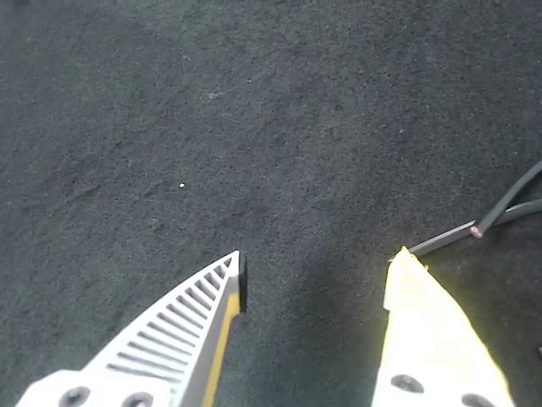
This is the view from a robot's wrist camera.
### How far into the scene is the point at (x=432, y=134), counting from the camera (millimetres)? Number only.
175

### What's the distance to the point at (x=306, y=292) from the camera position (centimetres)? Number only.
16.0

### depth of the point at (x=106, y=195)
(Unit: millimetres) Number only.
188

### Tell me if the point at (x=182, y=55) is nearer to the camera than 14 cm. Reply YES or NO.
NO

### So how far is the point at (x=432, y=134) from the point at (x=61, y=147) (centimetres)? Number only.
18.2

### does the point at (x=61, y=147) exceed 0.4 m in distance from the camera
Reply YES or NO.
NO

